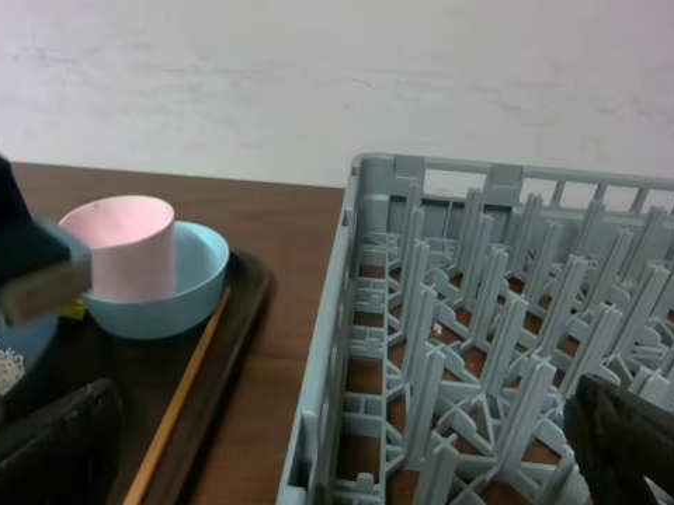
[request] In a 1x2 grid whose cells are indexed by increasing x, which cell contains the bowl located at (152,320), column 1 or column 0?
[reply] column 0
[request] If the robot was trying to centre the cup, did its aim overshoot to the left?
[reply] no
